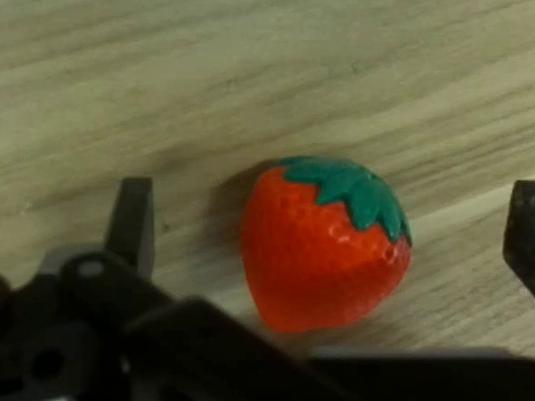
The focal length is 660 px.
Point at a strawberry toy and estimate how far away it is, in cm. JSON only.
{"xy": [327, 245], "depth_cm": 16.4}
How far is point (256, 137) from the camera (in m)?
0.196
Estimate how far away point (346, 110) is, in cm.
20.1
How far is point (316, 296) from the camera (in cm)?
16.9
